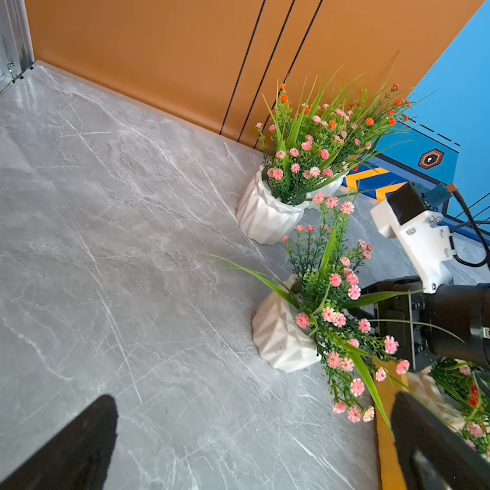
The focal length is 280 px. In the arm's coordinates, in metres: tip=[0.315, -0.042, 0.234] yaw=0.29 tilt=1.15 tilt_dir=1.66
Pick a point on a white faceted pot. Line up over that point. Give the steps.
White faceted pot: pixel (279, 333)
Where the gripper would land: (159, 448)
Gap right in the picture ≈ 0.101 m
Gap up in the picture ≈ 0.098 m
Picture right, in the arm's axes = (cos(yaw), sin(yaw)) = (cos(0.29), sin(0.29)) = (0.958, 0.286)
Picture up, in the arm's axes = (-sin(yaw), cos(yaw)) = (-0.286, 0.958)
Move = gap right · picture right + gap up · picture up = 0.101 · (0.958, 0.286) + 0.098 · (-0.286, 0.958) = (0.069, 0.123) m
Goal = tip + move = (0.315, -0.042) + (0.069, 0.123) = (0.384, 0.081) m
Length of the move = √(0.069² + 0.123²) = 0.141 m
Lined up before moving (within 0.02 m)? 0.141 ≥ 0.02, so no
